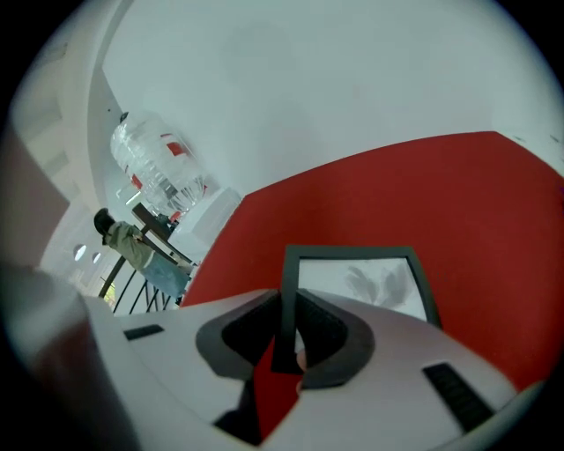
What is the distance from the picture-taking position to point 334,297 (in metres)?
0.09

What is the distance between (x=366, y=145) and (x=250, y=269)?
49.3 centimetres

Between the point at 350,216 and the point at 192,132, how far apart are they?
64.6 cm

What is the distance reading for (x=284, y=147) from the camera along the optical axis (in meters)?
0.42

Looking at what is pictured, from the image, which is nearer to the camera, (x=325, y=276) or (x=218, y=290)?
(x=325, y=276)

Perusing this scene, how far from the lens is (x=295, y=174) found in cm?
48.5

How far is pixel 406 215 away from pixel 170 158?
0.68 metres

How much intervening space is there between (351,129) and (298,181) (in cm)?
24.1

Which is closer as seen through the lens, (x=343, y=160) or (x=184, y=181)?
(x=343, y=160)

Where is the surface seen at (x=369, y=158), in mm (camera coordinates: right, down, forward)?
(247, -192, 324)

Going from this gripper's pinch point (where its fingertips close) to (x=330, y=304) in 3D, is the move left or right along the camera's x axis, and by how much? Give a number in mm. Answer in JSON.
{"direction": "right", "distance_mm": 38}

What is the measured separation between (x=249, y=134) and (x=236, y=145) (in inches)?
2.83

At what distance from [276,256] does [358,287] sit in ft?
0.51

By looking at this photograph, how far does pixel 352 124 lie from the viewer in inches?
12.76

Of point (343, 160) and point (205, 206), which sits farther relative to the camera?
point (205, 206)

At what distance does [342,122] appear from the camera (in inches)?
12.98

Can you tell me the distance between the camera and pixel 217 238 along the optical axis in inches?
17.19

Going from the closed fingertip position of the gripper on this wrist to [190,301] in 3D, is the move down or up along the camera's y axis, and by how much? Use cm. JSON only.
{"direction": "down", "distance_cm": 14.0}

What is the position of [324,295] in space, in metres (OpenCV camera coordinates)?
(0.032, 0.056, 0.096)

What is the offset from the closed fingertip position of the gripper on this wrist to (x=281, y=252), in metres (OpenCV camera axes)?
(0.002, -0.002, 0.140)

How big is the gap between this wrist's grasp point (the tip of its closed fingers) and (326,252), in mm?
61

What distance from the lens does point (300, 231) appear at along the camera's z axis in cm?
26.2

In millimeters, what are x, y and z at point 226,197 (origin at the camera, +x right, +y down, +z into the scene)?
(-252, -119, 542)

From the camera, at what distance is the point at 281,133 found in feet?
1.28

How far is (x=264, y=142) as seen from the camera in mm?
422

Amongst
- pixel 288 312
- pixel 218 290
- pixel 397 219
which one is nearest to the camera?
pixel 288 312

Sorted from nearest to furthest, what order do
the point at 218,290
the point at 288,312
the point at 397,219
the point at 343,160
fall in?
the point at 288,312
the point at 397,219
the point at 218,290
the point at 343,160
